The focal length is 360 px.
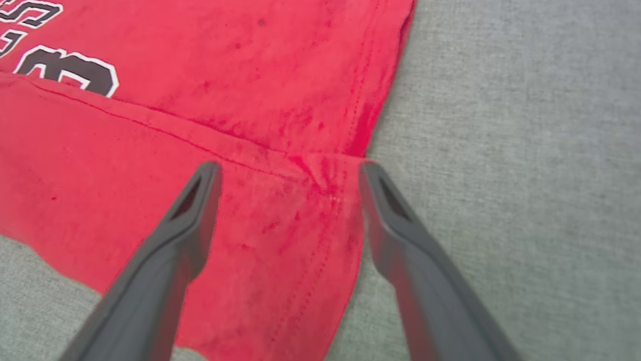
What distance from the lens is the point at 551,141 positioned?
5.75 inches

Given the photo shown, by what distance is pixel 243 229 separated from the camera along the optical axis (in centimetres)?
14.5

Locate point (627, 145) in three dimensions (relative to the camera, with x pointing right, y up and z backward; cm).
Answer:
(11.8, 1.4, -14.3)

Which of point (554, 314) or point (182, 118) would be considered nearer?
point (554, 314)

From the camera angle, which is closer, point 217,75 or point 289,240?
point 289,240

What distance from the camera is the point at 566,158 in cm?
14.4

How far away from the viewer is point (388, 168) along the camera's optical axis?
14.9 centimetres

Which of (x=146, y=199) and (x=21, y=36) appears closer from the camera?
(x=146, y=199)

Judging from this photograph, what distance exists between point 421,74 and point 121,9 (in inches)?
7.28

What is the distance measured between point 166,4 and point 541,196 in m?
0.216

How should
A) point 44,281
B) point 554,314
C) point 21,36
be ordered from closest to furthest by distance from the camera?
point 554,314, point 44,281, point 21,36

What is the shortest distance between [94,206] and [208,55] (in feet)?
0.306

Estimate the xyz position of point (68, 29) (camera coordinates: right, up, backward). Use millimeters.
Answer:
(-160, 96, -202)

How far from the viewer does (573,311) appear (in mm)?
129

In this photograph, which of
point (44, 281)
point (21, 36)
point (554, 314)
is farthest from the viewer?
point (21, 36)

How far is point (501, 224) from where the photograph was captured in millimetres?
138

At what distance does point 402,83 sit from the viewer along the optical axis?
0.527 feet

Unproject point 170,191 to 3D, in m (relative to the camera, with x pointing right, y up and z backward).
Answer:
(-0.068, -0.005, -0.156)

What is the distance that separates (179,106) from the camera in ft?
0.549

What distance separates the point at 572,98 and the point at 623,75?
2.5 cm

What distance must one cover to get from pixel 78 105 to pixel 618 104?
25.1 centimetres

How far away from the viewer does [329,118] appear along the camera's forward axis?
15.5 cm

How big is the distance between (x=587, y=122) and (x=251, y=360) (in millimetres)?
159
